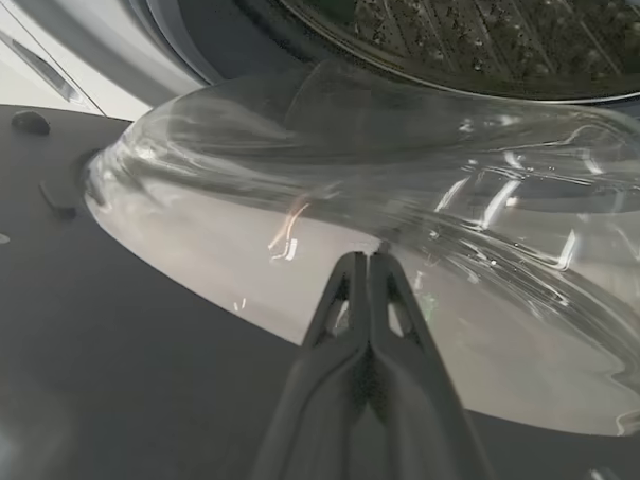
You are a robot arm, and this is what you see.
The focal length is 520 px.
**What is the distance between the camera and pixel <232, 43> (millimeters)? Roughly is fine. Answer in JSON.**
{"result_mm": 319}

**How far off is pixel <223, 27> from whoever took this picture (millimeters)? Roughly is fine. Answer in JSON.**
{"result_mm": 310}

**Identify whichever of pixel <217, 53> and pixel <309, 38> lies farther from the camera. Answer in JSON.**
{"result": "pixel <309, 38>"}

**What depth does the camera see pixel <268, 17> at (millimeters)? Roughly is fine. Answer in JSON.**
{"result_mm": 351}

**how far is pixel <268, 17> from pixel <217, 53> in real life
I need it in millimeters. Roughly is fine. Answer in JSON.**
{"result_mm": 66}

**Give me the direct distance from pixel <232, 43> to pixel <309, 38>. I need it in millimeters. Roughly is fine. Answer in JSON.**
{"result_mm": 74}

